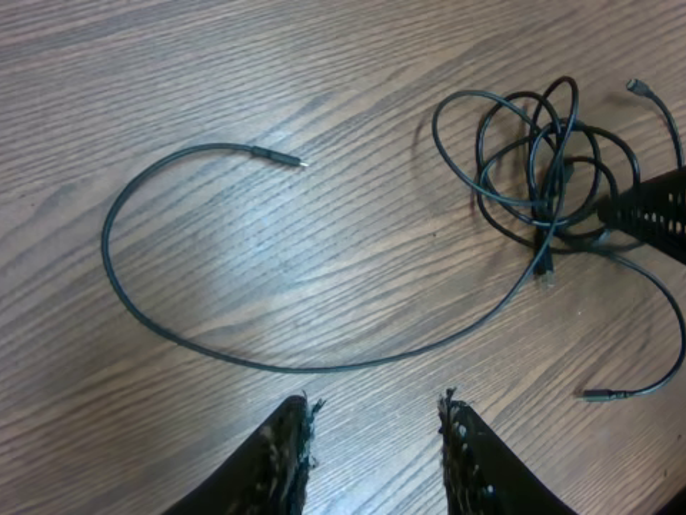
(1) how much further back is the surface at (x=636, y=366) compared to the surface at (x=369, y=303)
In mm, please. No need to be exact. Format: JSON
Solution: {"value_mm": 68}
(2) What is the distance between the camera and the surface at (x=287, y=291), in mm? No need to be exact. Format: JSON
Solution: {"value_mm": 349}
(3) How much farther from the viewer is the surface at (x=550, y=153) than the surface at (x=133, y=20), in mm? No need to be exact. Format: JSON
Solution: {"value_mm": 82}
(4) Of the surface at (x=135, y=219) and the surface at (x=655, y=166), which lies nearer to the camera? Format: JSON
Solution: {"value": "surface at (x=135, y=219)"}
